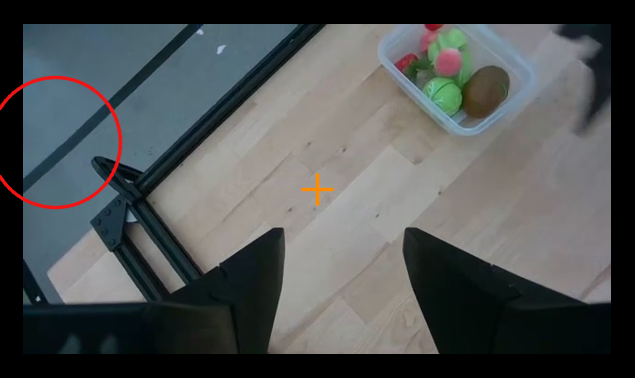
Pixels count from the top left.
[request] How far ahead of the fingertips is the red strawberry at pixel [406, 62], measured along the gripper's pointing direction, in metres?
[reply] 0.337 m
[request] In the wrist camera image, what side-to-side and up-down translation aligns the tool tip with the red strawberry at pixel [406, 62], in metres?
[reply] right: 0.106 m and up: 0.083 m
